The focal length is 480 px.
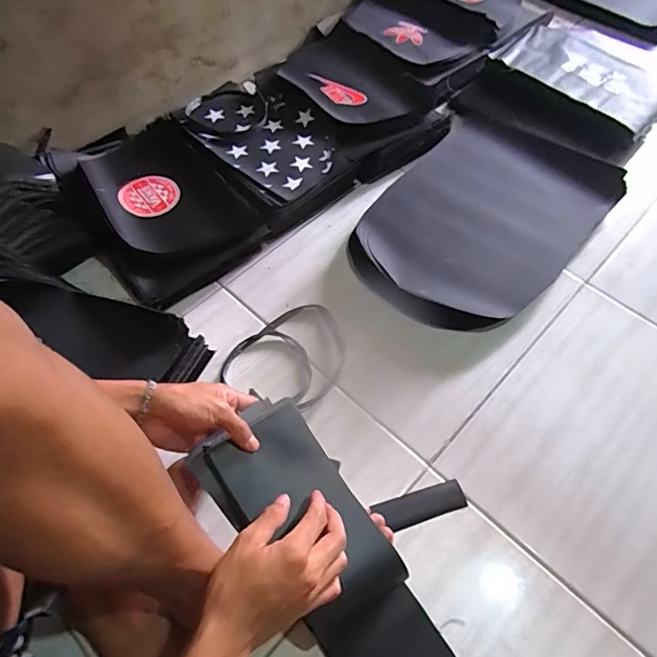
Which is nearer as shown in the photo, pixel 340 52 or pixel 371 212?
pixel 371 212

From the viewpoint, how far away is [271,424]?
0.512 meters

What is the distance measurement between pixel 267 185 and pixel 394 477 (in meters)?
0.493

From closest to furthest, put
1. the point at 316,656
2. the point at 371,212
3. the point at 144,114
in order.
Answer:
the point at 316,656 → the point at 371,212 → the point at 144,114

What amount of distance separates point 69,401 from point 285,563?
236 mm

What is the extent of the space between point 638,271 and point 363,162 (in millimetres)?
474

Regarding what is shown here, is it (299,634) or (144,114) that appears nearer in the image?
(299,634)

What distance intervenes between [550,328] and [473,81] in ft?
1.822

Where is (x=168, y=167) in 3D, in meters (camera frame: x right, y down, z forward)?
(-0.265, -0.266, 0.801)

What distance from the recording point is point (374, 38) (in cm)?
96.9

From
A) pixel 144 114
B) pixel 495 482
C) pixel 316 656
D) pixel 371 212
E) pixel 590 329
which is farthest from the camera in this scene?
pixel 144 114

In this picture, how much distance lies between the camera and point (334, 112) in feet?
2.909

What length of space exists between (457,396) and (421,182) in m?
0.367

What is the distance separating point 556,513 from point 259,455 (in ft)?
1.196

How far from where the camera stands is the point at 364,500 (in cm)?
58.1

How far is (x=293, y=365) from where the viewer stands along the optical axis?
0.688 meters

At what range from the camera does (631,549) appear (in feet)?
1.810

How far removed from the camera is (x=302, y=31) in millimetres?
1055

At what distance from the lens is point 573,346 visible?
694 mm

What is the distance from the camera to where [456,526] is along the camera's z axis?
56.2 cm

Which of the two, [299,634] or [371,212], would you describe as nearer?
[299,634]

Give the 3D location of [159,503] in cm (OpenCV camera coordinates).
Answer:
(-10.8, 11.2, 31.0)

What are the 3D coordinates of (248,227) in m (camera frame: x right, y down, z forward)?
(-0.120, -0.152, 0.730)
